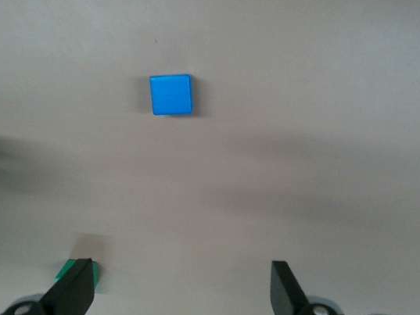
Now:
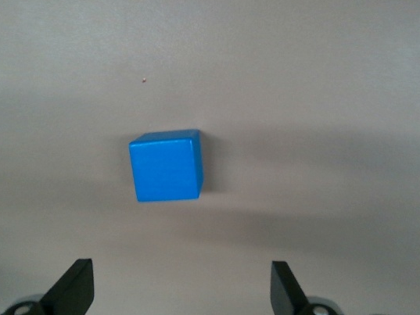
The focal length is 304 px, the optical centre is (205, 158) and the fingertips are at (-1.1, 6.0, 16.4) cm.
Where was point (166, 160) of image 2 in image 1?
[172, 87]
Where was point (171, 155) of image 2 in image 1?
[176, 84]
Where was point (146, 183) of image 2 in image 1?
[159, 102]
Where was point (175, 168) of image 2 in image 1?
[178, 93]
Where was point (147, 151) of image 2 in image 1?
[160, 82]
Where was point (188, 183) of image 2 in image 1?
[185, 102]
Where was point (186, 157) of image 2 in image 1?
[184, 86]
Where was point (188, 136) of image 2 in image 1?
[185, 74]
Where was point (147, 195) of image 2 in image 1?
[159, 109]
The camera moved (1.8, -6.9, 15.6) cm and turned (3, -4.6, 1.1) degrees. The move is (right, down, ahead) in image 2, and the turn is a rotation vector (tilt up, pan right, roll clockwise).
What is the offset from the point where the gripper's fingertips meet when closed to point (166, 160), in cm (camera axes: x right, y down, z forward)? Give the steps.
Same point in image 1: (172, 87)
Lens distortion: small
With the camera's turn undone = (172, 87) rotated by (-3, 4.6, -1.1) degrees = (196, 104)
Disparity in y = 104 − 160 = -56 px
Pixels from centre = 104 − 158 = -54 px
Depth = (focal length × move down − pixels from centre × move ahead) ÷ disparity = (304 × (-6.9) − (-54) × 15.6) ÷ (-56) = (-2097.6 − (-842.4)) ÷ (-56) = -1255.2 ÷ (-56) = 22.4 cm
Right of the camera = (x − centre x) × depth ÷ focal length = (166 − 205) × 22.4 ÷ 304 = -2.9 cm
Down from the camera = (y − centre y) × depth ÷ focal length = (160 − 158) × 22.4 ÷ 304 = 0.1 cm
Offset = (right, down, depth) − fingertips = (-2.9, 0.1, 22.4) − (-1.1, 6.0, 16.4) = (-1.8, -5.9, 6.0) cm
Between the fingers? no
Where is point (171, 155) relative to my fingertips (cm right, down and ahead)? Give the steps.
Same point in image 1: (176, 84)
Lens distortion: small
With the camera's turn undone = (176, 84) rotated by (-3, 4.6, -1.1) degrees = (199, 101)
Disparity in y = 101 − 155 = -54 px
Pixels from centre = 101 − 158 = -57 px
Depth = (focal length × move down − pixels from centre × move ahead) ÷ disparity = (304 × (-6.9) − (-57) × 15.6) ÷ (-54) = (-2097.6 − (-889.2)) ÷ (-54) = -1208.4 ÷ (-54) = 22.4 cm
Right of the camera = (x − centre x) × depth ÷ focal length = (171 − 205) × 22.4 ÷ 304 = -2.5 cm
Down from the camera = (y − centre y) × depth ÷ focal length = (155 − 158) × 22.4 ÷ 304 = -0.2 cm
Offset = (right, down, depth) − fingertips = (-2.5, -0.2, 22.4) − (-1.1, 6.0, 16.4) = (-1.4, -6.2, 6.0) cm
Between the fingers? no
